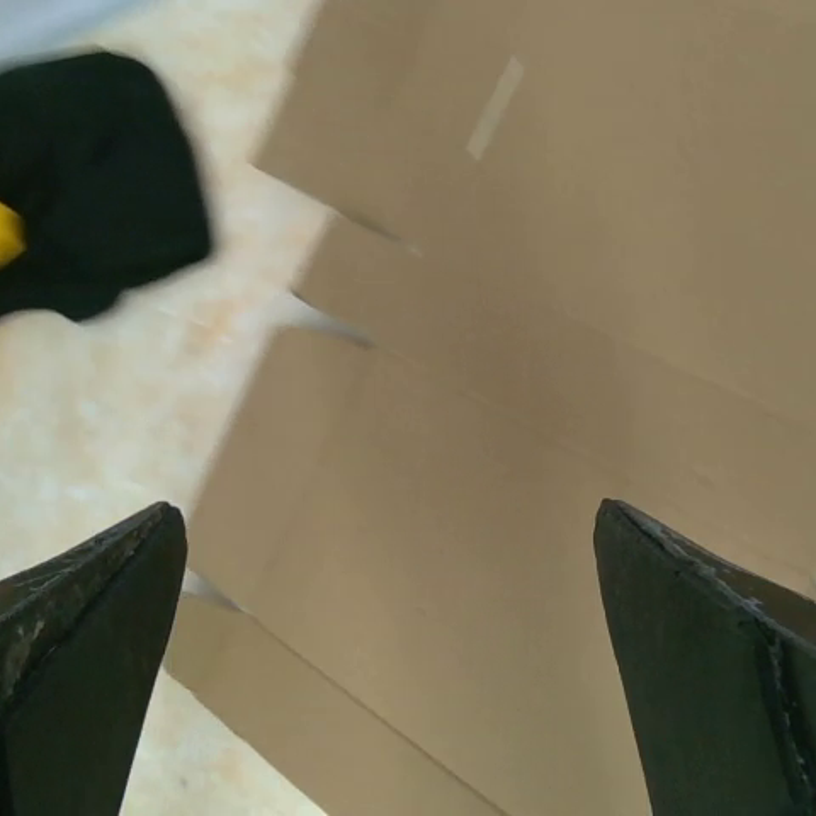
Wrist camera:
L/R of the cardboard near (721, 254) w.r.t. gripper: Right.
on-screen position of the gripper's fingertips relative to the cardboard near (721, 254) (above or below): Below.
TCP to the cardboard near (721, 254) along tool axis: 8 inches.
